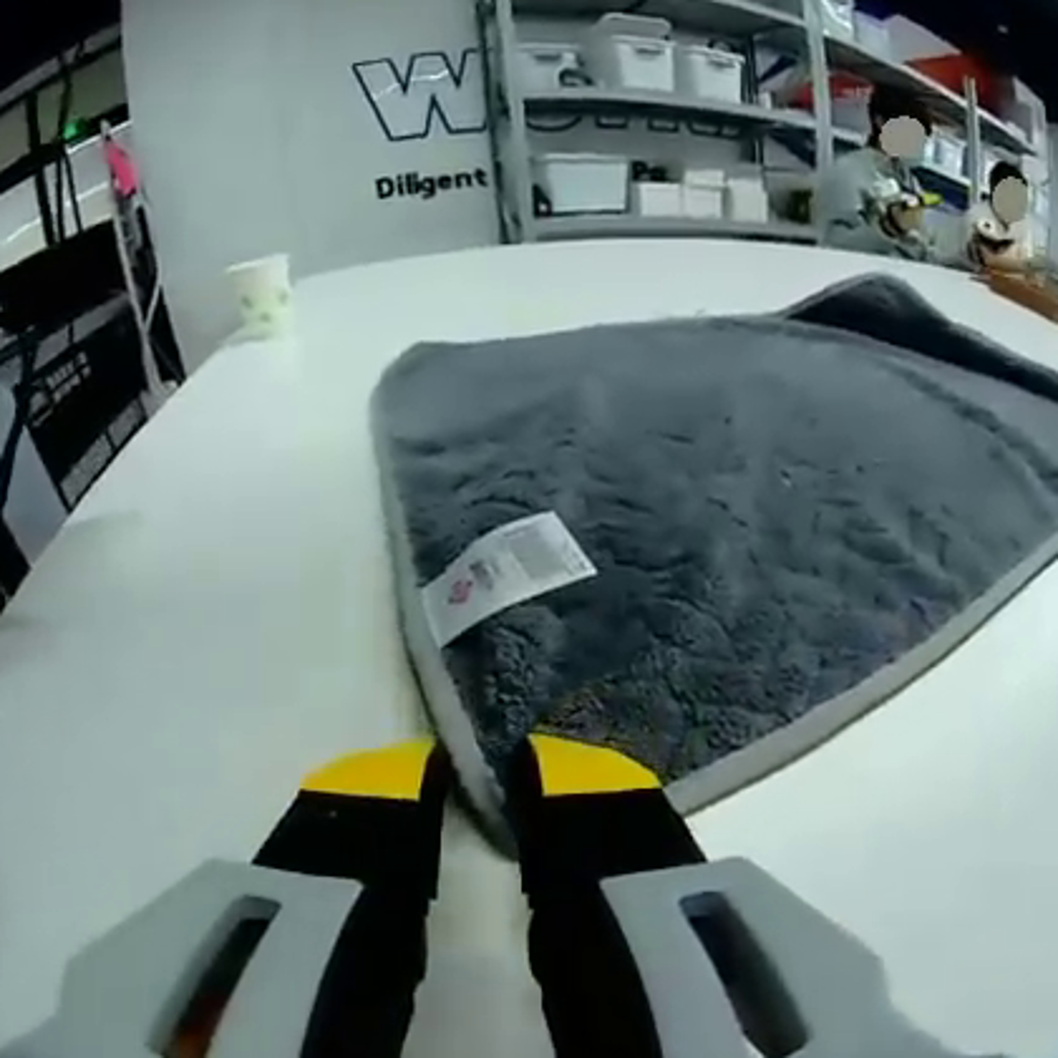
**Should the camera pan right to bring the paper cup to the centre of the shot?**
No.

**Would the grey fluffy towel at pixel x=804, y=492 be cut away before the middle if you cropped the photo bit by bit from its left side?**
No.

